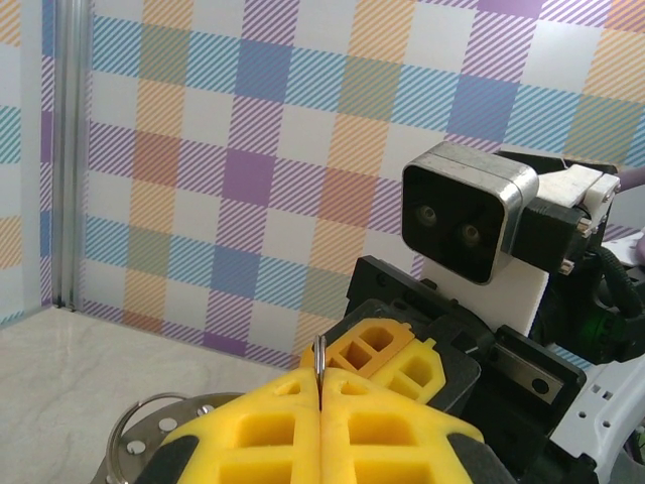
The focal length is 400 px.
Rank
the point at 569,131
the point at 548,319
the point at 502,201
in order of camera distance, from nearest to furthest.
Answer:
1. the point at 502,201
2. the point at 548,319
3. the point at 569,131

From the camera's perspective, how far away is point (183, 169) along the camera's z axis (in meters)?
0.71

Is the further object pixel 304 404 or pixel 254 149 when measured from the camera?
pixel 254 149

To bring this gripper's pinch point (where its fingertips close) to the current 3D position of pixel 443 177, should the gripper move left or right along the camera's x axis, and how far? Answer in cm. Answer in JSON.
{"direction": "right", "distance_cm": 4.3}

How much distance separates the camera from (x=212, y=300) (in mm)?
753

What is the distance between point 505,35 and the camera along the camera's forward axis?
0.58 meters

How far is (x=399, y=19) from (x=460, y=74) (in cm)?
12.4

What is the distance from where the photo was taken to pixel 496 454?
0.513ft

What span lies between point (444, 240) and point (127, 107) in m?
0.71

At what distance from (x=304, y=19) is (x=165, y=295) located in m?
0.55

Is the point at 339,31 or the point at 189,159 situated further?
the point at 189,159

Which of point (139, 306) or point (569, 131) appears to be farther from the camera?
point (139, 306)

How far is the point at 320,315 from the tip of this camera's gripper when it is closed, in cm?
63.4

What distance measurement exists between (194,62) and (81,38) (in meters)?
0.20

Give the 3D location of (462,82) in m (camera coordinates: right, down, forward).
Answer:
(0.223, -0.247, 0.603)

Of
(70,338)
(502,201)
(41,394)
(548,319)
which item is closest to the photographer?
(502,201)

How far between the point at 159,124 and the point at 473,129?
0.53 metres

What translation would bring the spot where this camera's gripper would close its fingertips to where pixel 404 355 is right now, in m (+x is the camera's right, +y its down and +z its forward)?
(0.030, 0.004, 0.046)

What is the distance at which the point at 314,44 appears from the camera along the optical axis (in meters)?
0.63

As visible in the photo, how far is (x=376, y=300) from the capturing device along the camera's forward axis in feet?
0.53

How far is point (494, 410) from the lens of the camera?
0.16 m

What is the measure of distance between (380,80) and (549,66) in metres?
0.25

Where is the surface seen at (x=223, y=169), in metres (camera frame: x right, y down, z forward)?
(-0.164, -0.129, 0.696)

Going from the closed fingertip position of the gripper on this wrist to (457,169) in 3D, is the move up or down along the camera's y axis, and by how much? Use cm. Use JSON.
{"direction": "up", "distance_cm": 6.1}

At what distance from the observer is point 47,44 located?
2.135 ft

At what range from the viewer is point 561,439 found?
0.35 metres

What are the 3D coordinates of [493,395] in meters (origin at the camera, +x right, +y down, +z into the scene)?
(0.071, 0.061, 0.158)
